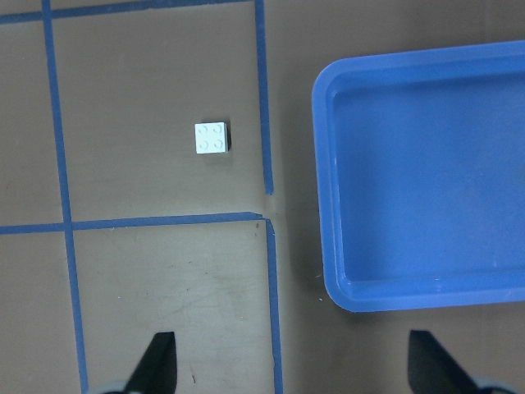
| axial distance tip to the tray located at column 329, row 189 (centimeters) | 26 |
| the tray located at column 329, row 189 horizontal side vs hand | right |
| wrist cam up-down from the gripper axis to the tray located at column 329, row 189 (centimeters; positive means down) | -4 |
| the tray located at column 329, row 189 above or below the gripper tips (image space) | above |
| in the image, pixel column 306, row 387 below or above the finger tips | below |
